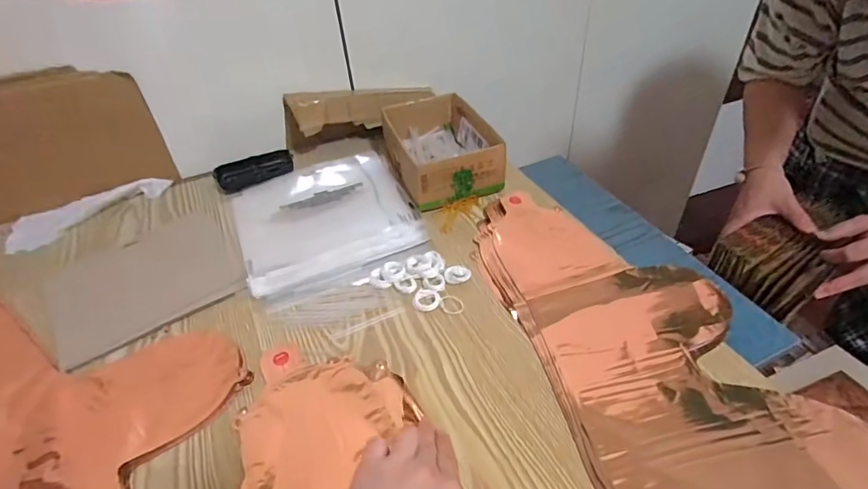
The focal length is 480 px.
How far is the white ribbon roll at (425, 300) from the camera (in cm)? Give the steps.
Edge pixels: (412, 300), (441, 300)
Real size ≈ 3.1 cm
Size in pixels = 441 - 412 = 29 px
Distance from the camera = focal length * real size / size in pixels = 480 * 3.1 / 29 = 51.3 cm
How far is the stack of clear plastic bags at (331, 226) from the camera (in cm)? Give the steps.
Edge pixels: (240, 249), (405, 196)
Real size ≈ 22.5 cm
Size in pixels = sqrt((405 - 240)^2 + (249 - 196)^2) = 173 px
Distance from the camera = focal length * real size / size in pixels = 480 * 22.5 / 173 = 62.4 cm
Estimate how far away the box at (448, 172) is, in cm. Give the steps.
Edge pixels: (391, 165), (500, 136)
Real size ≈ 16.2 cm
Size in pixels = sqrt((500 - 391)^2 + (165 - 136)^2) = 113 px
Distance from the camera = focal length * real size / size in pixels = 480 * 16.2 / 113 = 68.8 cm
